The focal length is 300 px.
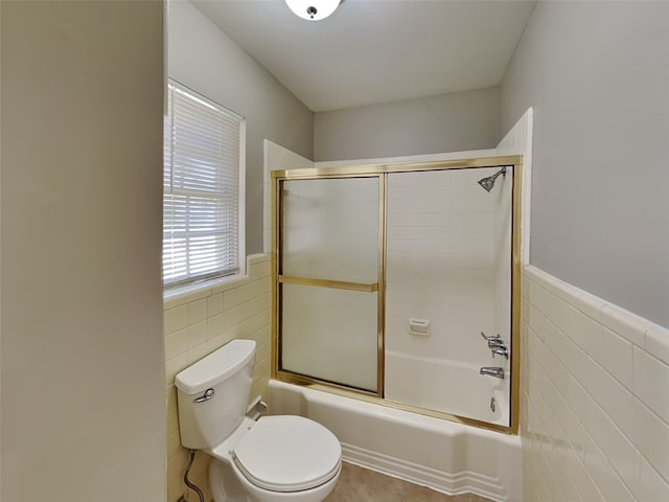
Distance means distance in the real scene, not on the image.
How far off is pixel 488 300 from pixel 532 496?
4.09 ft

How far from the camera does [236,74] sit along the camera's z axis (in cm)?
173

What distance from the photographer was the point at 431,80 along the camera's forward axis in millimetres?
2107

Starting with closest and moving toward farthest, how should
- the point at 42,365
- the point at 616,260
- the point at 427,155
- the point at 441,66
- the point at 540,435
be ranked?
the point at 42,365 → the point at 616,260 → the point at 540,435 → the point at 441,66 → the point at 427,155

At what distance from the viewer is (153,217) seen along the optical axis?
395 millimetres

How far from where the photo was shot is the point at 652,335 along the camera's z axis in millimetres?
595

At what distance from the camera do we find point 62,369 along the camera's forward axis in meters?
0.29

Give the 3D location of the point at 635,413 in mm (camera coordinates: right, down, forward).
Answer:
(661, 358, 649)

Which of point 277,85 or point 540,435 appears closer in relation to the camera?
point 540,435

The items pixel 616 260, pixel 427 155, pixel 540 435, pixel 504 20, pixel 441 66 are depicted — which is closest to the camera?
pixel 616 260

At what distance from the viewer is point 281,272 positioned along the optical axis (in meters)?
2.10

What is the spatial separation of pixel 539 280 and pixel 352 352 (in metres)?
1.22

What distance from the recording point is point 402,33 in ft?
5.33

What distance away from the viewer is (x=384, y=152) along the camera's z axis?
2.50m

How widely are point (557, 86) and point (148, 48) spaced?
137cm

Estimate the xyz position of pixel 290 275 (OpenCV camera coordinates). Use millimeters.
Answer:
(-315, 174, 2092)

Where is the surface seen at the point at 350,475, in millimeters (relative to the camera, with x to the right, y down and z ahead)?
(93, 1289, 1696)

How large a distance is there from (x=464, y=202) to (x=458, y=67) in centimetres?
93

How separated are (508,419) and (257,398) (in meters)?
1.45

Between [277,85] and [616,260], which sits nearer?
[616,260]

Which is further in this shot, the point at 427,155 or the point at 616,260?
the point at 427,155

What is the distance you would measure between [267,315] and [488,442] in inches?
58.1

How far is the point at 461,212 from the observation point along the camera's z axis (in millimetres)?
2328
